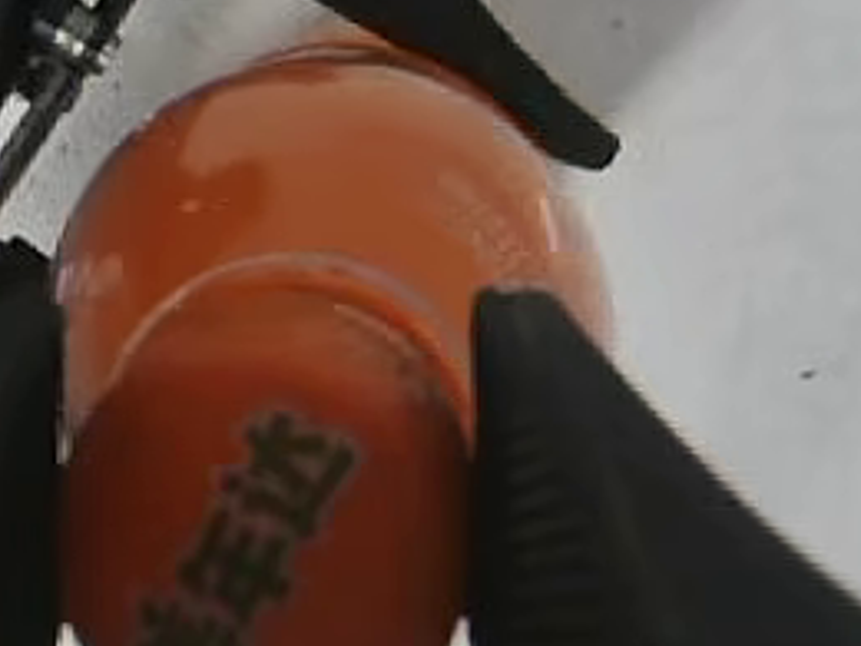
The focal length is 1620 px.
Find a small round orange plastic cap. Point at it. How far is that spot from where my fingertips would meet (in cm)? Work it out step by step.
Where the fingertips would meet: pixel (273, 426), depth: about 12.1 cm
Small round orange plastic cap: pixel (263, 525), depth: about 10.4 cm
Ahead = object depth - fingertip depth = 10.4 - 12.1 = -1.7 cm
Right of the fingertips: about 0.0 cm
Down from the fingertips: about 0.3 cm
Total distance = sqrt(ahead^2 + right^2 + down^2) = sqrt((-1.7)^2 + 0.0^2 + 0.3^2) = 1.7 cm
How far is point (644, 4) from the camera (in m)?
0.34
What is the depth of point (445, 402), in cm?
11.1
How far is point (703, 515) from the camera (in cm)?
8.7
